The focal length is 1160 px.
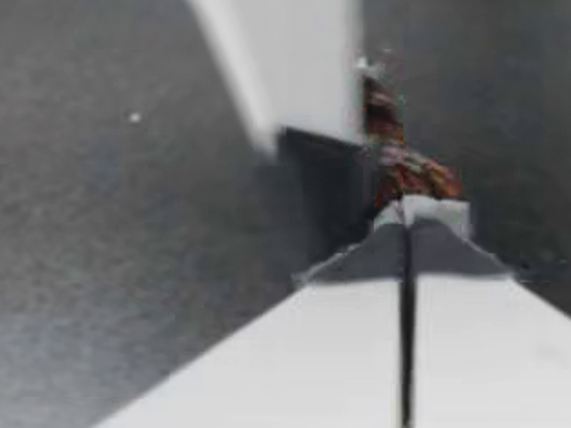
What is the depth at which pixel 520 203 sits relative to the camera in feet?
1.197

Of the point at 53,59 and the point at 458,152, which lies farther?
the point at 53,59

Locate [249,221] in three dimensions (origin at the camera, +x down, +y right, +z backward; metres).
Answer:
(0.002, -0.012, -0.380)

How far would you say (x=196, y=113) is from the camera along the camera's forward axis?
409 millimetres

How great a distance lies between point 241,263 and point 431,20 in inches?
4.53

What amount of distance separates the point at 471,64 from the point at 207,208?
0.340 ft

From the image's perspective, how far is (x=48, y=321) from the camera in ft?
1.222

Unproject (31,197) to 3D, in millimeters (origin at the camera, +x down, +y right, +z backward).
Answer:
(-5, -85, -401)

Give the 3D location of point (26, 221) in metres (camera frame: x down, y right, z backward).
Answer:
(0.003, -0.085, -0.396)

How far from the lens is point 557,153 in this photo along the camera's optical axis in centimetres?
37.3

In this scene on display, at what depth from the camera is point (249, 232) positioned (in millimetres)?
378

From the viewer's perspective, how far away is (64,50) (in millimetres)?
436

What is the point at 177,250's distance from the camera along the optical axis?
379 millimetres

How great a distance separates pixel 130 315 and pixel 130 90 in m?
0.092

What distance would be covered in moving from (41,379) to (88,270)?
0.039 m

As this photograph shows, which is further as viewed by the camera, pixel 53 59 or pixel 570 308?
pixel 53 59

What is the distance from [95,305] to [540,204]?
14.4cm

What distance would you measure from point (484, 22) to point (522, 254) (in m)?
0.097

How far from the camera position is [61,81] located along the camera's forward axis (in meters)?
0.428

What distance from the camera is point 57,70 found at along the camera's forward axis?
43.1 cm

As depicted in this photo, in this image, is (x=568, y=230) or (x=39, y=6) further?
(x=39, y=6)
